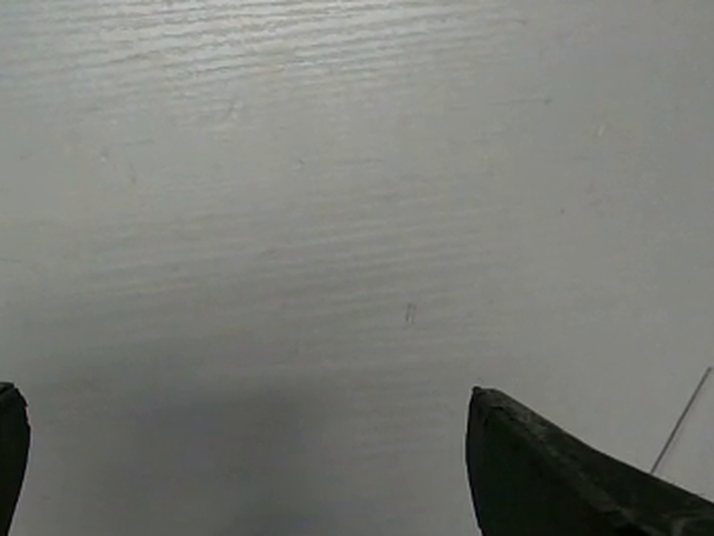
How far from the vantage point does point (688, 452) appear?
282 millimetres

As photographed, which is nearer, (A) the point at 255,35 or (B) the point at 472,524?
(A) the point at 255,35

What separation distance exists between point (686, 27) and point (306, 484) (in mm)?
188

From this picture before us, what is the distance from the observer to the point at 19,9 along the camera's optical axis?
0.748 ft

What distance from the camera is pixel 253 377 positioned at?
0.837 feet

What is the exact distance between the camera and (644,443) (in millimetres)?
279

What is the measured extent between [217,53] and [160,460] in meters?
0.131

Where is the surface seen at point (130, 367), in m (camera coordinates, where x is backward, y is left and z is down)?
(-0.248, 0.073, 0.032)

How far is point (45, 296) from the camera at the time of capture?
0.241 metres

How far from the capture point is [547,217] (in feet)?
0.859

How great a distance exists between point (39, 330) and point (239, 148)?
86 mm

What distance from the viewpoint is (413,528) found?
272 millimetres

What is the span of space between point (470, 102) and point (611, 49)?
4.6cm

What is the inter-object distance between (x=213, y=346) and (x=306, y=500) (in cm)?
6.2

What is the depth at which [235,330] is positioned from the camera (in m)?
0.252

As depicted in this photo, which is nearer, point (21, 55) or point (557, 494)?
point (557, 494)

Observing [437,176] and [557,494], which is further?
[437,176]

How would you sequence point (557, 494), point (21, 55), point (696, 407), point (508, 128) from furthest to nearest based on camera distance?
point (696, 407)
point (508, 128)
point (21, 55)
point (557, 494)

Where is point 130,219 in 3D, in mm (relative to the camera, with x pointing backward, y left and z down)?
(-242, 70, -15)

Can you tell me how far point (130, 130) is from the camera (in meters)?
0.238

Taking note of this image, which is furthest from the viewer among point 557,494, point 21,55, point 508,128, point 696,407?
point 696,407

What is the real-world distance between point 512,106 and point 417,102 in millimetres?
30

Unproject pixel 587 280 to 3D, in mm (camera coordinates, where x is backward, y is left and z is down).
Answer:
(-267, -74, 4)
